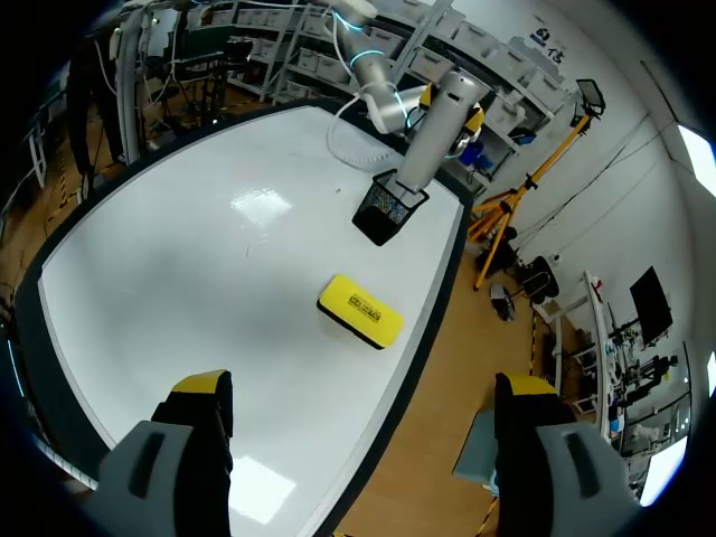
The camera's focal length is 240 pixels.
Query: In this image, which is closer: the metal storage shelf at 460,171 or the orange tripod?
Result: The orange tripod.
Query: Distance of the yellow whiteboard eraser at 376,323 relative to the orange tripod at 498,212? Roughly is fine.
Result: Roughly 1.75 m.
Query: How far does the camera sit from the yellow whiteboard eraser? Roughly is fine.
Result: Roughly 0.29 m.
